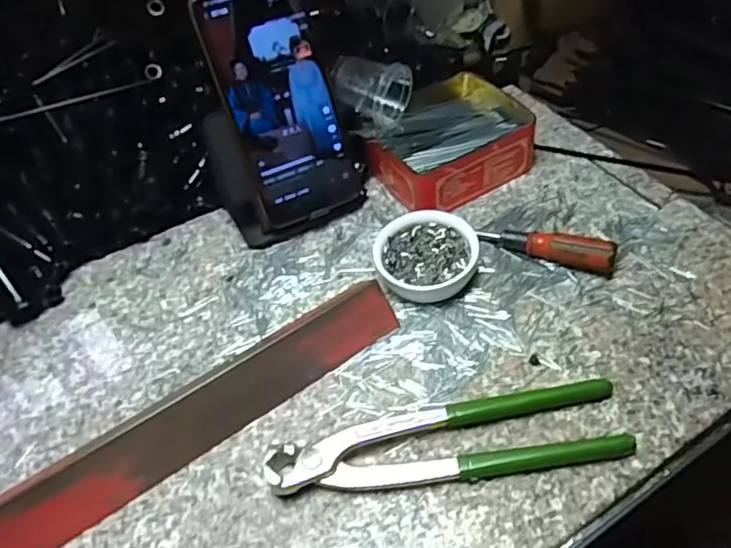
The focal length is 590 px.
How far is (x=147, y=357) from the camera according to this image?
1.356 feet

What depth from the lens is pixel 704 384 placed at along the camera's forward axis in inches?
13.64

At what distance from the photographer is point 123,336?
1.411 ft

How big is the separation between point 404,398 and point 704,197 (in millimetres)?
320

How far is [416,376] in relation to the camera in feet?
1.236

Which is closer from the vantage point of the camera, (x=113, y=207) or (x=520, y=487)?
(x=520, y=487)

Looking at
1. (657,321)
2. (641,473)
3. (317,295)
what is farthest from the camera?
(317,295)

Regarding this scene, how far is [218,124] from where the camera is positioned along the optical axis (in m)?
0.426

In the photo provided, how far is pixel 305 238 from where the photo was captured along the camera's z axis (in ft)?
1.553

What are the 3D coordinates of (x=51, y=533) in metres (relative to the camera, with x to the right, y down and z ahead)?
(-0.166, 0.137, 0.336)

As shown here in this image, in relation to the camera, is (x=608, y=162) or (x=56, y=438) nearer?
(x=56, y=438)

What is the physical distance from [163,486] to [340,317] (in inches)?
5.50

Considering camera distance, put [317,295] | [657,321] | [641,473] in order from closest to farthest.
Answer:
[641,473] → [657,321] → [317,295]

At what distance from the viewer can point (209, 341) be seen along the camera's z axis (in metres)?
0.417

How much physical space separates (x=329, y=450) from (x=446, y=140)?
0.273 metres

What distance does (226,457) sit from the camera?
35.8 centimetres

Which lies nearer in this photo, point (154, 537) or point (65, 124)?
point (154, 537)

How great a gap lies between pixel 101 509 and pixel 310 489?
0.374 feet

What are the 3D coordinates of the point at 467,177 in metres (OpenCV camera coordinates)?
(0.081, -0.077, 0.461)

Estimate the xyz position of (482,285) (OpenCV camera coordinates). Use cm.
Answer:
(8.4, 0.8, 41.7)

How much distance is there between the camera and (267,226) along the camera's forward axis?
0.460 meters

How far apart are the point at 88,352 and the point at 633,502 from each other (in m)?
0.358

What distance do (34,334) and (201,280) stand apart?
11.8 centimetres
